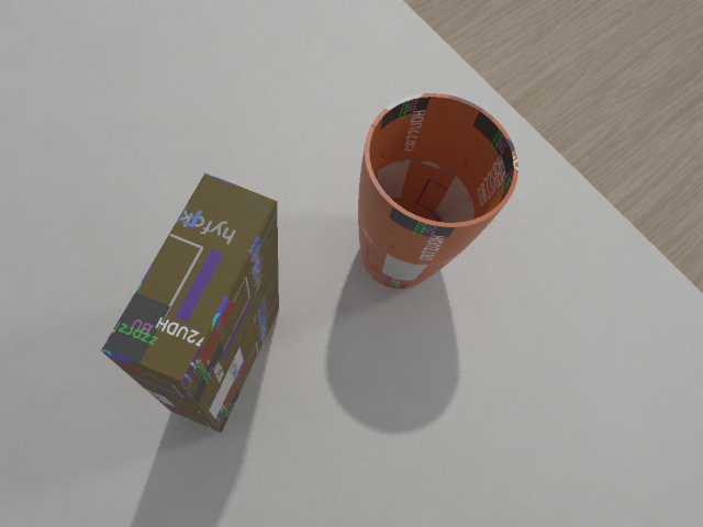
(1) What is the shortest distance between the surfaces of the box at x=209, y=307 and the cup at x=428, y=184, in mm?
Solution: 43
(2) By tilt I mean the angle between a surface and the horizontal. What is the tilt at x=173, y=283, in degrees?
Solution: 0
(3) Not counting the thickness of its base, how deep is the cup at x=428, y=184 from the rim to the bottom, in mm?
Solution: 95
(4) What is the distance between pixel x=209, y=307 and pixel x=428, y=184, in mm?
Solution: 162
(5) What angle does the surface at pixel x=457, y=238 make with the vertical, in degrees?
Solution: 3
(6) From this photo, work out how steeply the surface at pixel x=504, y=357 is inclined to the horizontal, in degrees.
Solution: 0
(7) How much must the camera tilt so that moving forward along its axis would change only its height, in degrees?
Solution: 24
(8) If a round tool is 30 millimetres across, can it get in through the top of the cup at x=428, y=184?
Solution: yes
